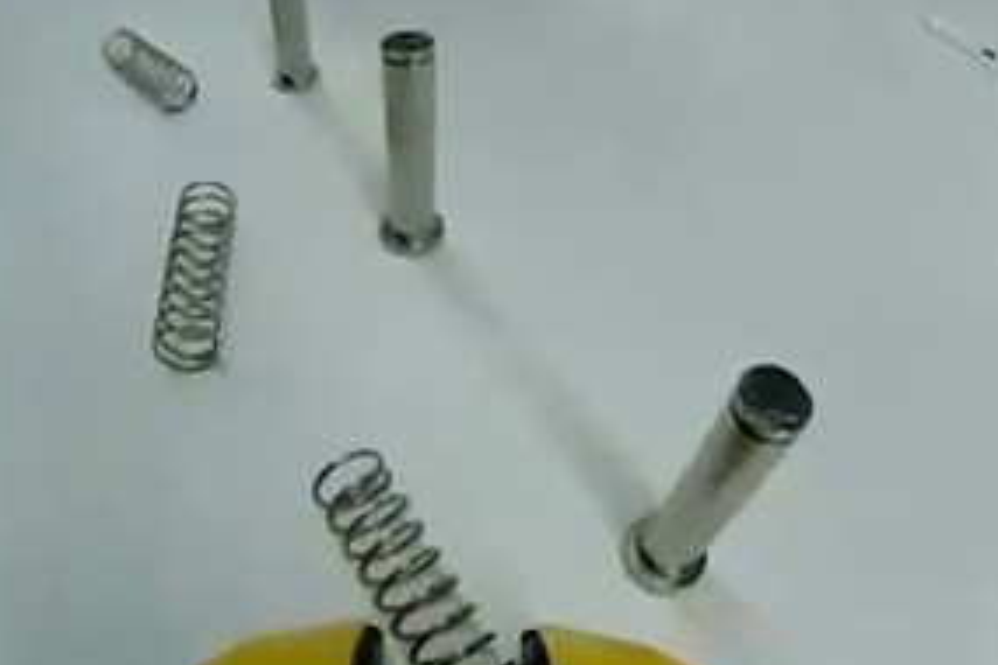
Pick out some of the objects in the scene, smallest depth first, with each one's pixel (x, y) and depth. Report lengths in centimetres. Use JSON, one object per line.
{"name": "metal pin", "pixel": [768, 407], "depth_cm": 9.3}
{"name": "metal pin", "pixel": [411, 222], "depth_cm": 18.6}
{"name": "metal spring", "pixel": [197, 260], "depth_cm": 18.9}
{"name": "metal spring", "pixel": [159, 78], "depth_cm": 23.4}

